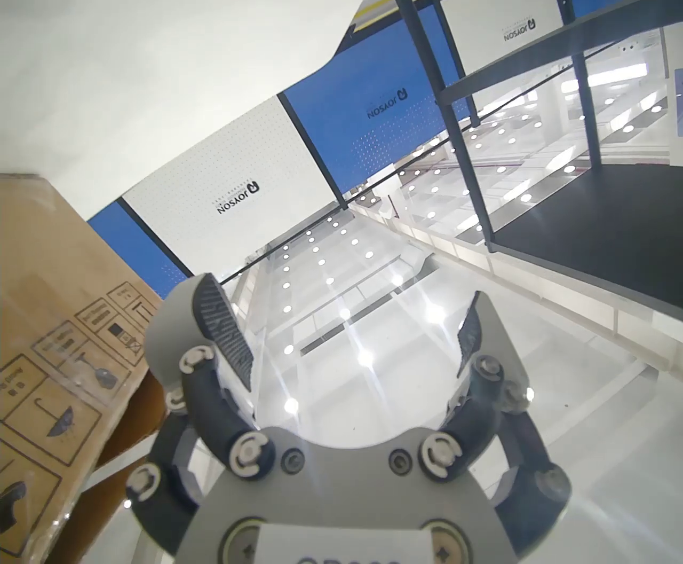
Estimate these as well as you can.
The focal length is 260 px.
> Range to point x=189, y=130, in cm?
around 30 centimetres
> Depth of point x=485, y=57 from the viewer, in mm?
around 1916 millimetres
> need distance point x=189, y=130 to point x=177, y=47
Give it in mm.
around 162 millimetres
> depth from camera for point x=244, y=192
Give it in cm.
around 207 centimetres
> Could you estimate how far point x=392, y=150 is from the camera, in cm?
around 215 centimetres
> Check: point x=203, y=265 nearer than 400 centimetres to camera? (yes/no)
yes
